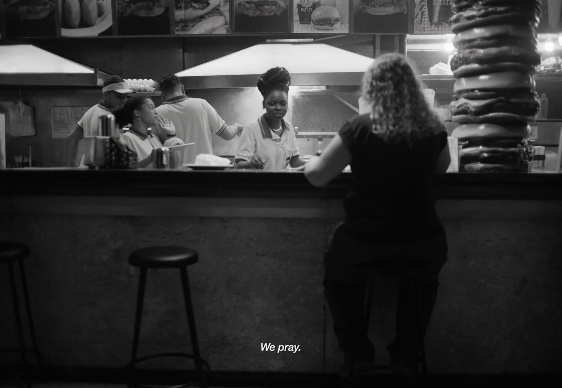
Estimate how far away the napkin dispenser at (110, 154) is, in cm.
258.4
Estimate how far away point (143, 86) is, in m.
5.094
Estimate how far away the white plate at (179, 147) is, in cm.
292.0
